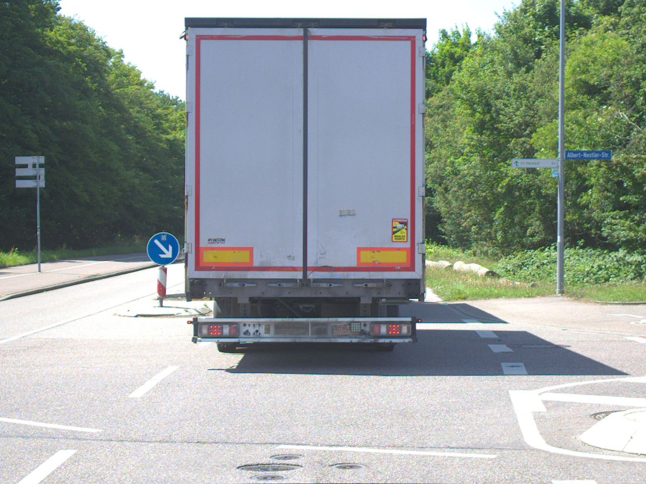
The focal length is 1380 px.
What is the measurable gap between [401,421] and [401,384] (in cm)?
278

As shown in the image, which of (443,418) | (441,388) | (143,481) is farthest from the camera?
(441,388)

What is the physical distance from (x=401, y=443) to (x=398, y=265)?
4.46 meters

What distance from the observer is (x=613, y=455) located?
9125 mm

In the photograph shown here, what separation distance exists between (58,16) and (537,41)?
33097 mm

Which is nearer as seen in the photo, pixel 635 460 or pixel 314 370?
pixel 635 460

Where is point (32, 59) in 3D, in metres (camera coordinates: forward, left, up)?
(72.55, 15.18, 9.52)

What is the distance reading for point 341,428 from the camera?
1060 centimetres

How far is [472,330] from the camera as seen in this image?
72.0 feet

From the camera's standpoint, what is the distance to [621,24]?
43.5 m

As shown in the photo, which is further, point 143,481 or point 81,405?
point 81,405

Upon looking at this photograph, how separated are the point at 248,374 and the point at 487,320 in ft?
33.7

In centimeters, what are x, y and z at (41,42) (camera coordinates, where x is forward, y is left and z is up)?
(7509, 1527, 1075)

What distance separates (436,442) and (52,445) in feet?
8.99

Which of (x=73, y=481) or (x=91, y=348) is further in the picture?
(x=91, y=348)

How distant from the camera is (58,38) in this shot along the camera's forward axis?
74794 mm

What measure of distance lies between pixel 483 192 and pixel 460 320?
1509 inches

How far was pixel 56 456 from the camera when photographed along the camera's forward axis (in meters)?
9.18

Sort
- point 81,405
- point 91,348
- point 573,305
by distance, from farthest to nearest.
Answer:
point 573,305
point 91,348
point 81,405

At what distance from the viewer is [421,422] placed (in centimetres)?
1091

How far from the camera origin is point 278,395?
41.7ft

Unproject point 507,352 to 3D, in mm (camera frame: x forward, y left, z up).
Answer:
(17607, -2350, -1399)

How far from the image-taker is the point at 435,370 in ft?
49.2
